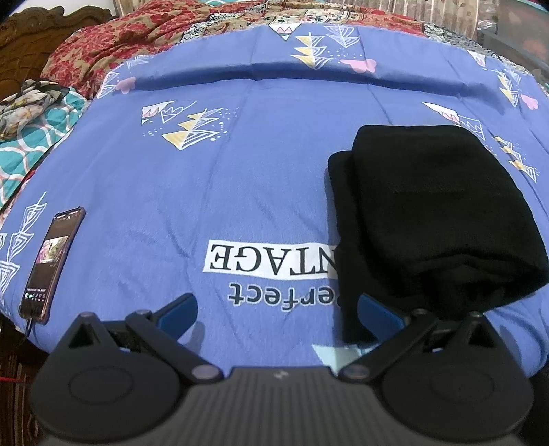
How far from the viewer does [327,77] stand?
468 mm

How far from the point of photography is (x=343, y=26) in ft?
1.53

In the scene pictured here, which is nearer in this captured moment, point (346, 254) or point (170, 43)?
point (346, 254)

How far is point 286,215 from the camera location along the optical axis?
0.828ft

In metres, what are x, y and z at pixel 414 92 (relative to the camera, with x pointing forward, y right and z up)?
(0.448, 0.297, 0.320)

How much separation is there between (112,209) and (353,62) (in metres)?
0.54

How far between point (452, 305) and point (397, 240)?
6.0 cm

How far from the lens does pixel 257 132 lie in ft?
1.13

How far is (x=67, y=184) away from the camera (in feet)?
1.00

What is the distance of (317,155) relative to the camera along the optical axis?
0.31 meters

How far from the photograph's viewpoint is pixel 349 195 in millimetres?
218

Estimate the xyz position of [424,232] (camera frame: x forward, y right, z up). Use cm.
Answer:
(15.2, 9.6, 0.2)

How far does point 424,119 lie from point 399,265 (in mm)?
381

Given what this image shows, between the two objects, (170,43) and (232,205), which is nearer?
(232,205)

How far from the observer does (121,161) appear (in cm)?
32.2

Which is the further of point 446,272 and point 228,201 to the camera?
point 228,201

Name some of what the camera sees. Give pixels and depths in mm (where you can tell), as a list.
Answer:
- phone (51, 264)
- blue printed bedspread (240, 165): 299 mm
- teal patterned pillow (31, 137)
- red floral blanket (120, 48): 539 mm

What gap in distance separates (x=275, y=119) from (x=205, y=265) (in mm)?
260
